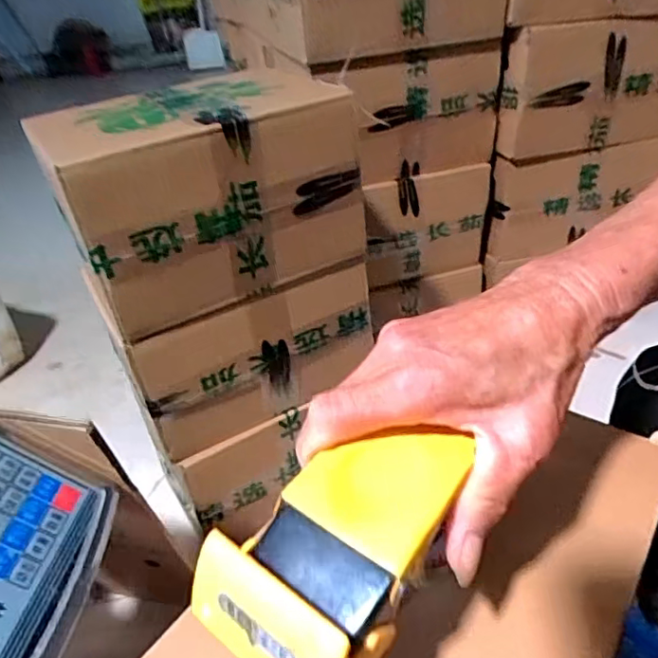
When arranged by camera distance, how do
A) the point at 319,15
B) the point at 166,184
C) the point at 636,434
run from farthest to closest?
1. the point at 319,15
2. the point at 166,184
3. the point at 636,434

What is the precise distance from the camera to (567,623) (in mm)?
266

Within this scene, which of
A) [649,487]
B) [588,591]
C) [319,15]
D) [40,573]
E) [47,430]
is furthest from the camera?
[319,15]

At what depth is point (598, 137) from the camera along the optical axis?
35.00 inches

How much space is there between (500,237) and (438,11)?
0.371 metres

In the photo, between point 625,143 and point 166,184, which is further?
point 625,143

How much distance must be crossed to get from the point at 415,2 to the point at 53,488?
0.700m

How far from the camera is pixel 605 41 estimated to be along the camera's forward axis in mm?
809

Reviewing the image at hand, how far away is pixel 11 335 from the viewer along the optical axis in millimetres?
1119

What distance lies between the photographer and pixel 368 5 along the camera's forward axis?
2.372 ft

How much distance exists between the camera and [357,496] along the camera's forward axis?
22.6cm

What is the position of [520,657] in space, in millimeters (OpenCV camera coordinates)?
(87, 149, 259)

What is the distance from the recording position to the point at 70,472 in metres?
0.466

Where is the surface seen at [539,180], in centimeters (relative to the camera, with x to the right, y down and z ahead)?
(33.5, -23.7, 91.2)

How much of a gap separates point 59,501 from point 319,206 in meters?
0.366

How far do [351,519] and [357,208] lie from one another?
45.8 cm

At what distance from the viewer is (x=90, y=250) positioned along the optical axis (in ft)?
1.654

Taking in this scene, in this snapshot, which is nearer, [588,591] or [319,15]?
[588,591]

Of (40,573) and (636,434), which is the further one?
(40,573)

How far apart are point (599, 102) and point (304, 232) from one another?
55.1 cm

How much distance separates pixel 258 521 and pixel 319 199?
426 mm

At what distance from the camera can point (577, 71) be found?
2.712 ft

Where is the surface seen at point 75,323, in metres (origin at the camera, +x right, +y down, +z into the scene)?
(-0.565, -0.012, 1.272)
